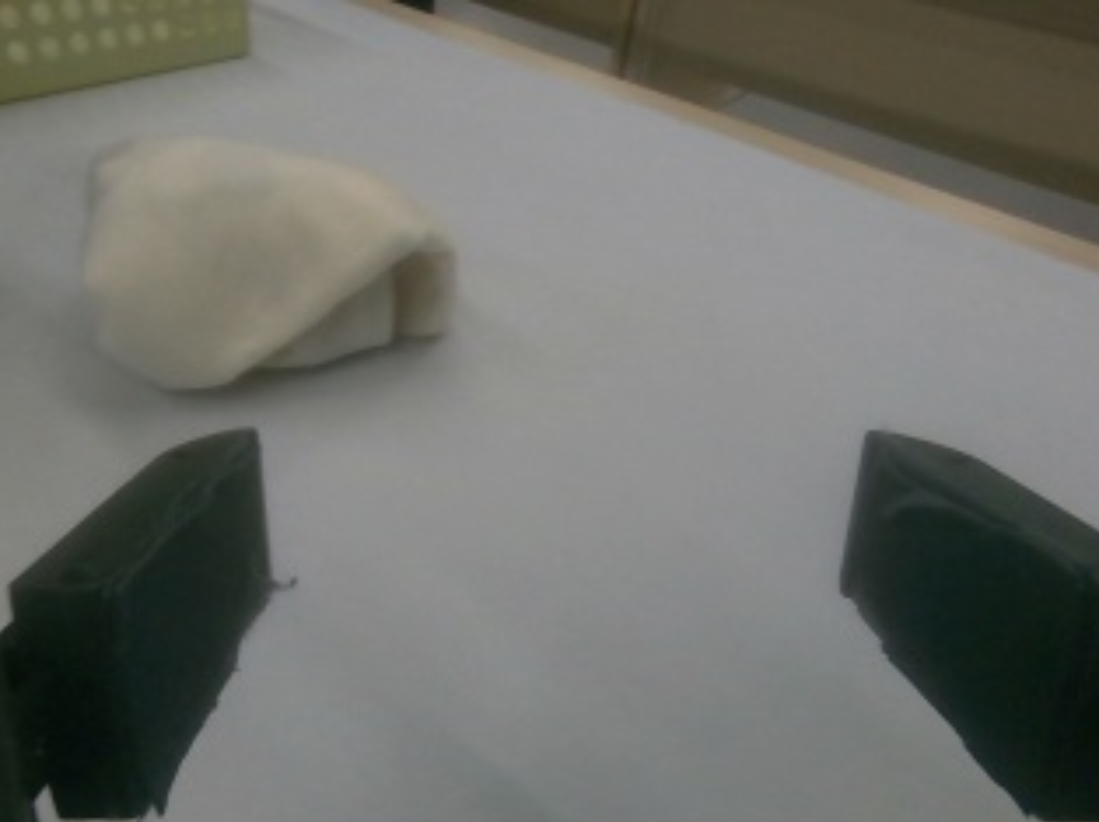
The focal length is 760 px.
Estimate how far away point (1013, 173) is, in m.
1.405
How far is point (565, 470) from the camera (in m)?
0.214
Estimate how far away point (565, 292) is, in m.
0.286
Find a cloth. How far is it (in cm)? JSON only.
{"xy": [253, 264], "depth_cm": 20.5}
